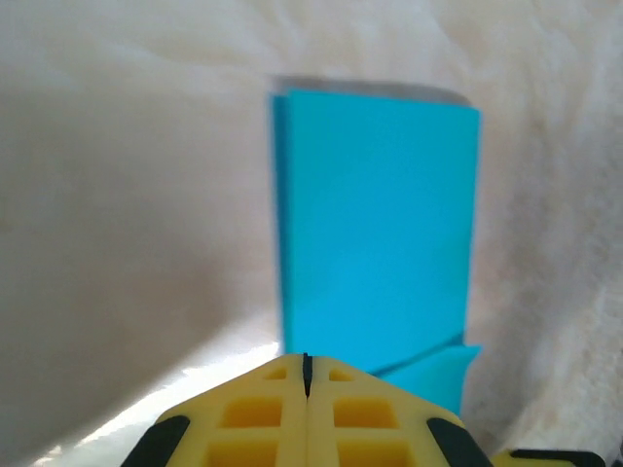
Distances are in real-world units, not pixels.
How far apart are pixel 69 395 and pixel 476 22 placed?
0.188m

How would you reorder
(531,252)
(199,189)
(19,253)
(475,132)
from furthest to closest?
(531,252) → (475,132) → (199,189) → (19,253)

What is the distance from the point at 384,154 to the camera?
131 mm

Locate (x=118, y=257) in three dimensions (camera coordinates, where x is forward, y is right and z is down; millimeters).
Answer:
(86, -42, 5)

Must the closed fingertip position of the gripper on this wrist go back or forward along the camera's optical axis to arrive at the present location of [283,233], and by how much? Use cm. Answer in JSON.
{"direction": "forward", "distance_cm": 1.9}

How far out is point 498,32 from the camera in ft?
0.546

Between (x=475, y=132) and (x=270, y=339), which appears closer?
(x=270, y=339)

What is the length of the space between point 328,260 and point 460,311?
0.089 m

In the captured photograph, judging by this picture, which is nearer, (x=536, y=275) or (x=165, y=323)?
(x=165, y=323)

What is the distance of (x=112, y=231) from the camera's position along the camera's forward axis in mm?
85

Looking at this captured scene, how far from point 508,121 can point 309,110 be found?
120mm

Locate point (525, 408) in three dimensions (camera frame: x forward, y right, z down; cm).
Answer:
(24.5, 14.2, 11.1)

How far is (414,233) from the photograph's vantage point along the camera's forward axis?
0.148m

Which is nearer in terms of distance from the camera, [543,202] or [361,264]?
[361,264]

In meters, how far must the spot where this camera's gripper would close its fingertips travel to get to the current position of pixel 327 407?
0.026

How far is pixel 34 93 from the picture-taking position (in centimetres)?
7.3

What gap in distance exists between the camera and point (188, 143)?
3.64 inches

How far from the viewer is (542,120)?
20.3 centimetres

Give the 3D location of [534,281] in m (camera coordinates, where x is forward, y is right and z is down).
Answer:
(0.226, 0.137, 0.027)

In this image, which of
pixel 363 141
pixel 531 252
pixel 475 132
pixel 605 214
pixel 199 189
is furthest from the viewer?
pixel 605 214

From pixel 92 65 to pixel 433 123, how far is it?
11.5cm

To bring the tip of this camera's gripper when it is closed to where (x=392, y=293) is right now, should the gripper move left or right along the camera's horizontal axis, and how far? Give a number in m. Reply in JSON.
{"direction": "right", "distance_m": 0.032}

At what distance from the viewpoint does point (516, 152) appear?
0.190 m

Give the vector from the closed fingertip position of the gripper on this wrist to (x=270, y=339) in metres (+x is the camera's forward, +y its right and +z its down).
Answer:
(0.021, -0.011, -0.004)

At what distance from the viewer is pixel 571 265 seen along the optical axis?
259 millimetres

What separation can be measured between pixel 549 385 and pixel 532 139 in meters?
0.176

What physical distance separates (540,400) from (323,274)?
0.750 ft
